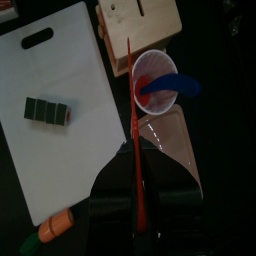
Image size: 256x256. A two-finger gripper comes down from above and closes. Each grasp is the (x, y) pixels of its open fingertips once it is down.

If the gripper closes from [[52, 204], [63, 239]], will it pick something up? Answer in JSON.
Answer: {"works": true}

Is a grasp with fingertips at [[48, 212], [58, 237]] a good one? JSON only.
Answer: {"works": true}

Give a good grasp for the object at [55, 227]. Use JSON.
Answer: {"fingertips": [[52, 207], [62, 236]]}

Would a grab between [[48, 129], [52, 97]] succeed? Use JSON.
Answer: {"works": true}

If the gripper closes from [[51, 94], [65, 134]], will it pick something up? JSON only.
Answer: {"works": true}

